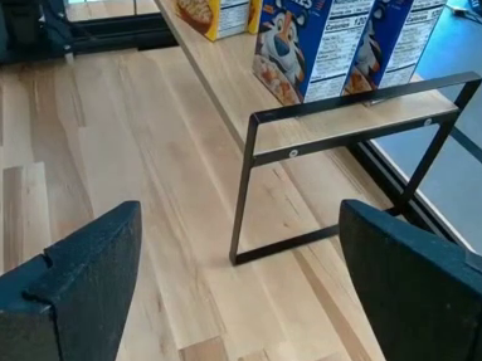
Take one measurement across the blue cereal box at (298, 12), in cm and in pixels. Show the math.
Physical span ≈ 7.9 cm
Edges: (264, 1), (362, 33)
Span in pixels = sqrt((362 - 264)^2 + (33 - 1)^2) = 103 px
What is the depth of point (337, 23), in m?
0.272
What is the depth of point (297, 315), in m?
0.362
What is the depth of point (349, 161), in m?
0.507
